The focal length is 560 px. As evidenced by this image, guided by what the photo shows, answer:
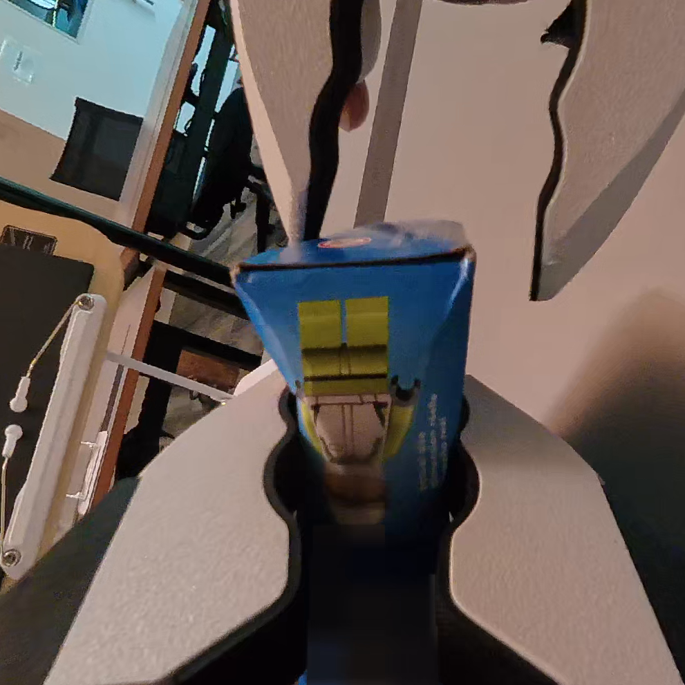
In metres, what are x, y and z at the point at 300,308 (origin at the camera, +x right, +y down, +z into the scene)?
(-0.007, -0.004, 0.097)

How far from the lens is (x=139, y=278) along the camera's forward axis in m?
1.909

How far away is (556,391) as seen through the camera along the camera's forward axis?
246 millimetres

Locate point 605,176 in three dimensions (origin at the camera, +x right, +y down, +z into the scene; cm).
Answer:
(5.4, -3.2, 11.4)

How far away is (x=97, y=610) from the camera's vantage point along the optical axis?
2.66 inches

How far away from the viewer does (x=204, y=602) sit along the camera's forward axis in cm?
6.8

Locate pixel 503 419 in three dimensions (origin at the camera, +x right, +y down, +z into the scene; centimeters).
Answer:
(3.2, 1.6, 10.6)

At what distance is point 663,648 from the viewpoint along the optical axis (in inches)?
2.36

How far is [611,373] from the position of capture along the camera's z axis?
0.739 ft

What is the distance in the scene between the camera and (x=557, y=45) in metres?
0.337

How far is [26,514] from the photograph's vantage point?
15.18 inches

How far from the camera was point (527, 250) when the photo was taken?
297 millimetres
